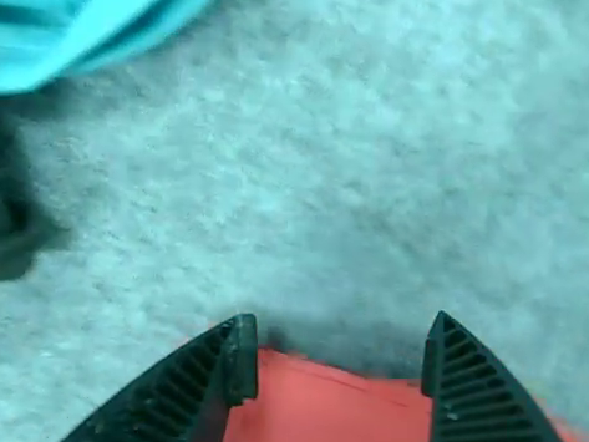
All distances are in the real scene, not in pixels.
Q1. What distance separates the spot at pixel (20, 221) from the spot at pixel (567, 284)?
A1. 145 mm

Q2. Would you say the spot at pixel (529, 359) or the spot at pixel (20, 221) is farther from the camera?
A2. The spot at pixel (529, 359)

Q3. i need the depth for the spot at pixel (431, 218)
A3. 148 mm

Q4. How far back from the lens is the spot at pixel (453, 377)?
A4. 107 mm

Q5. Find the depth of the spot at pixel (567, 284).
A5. 157 mm

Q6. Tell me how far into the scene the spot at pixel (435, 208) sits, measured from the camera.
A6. 148 mm

